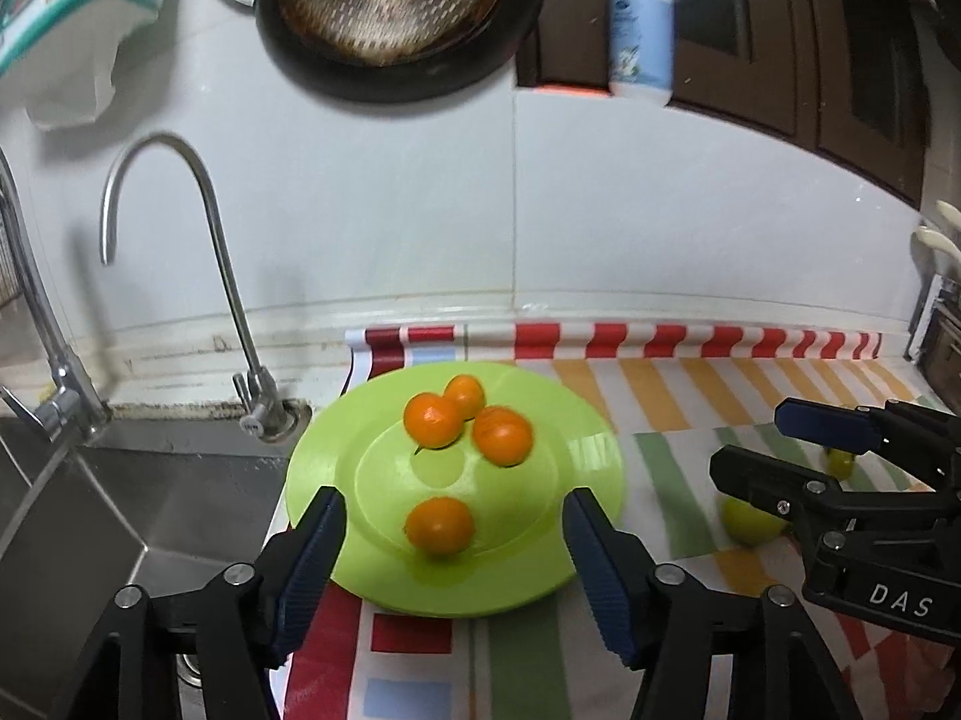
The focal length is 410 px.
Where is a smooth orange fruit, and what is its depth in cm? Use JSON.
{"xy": [438, 527], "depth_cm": 20.8}
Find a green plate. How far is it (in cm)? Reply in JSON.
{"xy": [356, 448], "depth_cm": 28.5}
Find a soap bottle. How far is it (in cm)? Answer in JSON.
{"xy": [650, 65], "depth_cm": 24.4}
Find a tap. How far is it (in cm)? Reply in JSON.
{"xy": [267, 418], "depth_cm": 31.0}
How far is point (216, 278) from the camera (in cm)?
35.9
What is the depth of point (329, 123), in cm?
27.8
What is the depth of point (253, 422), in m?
0.300
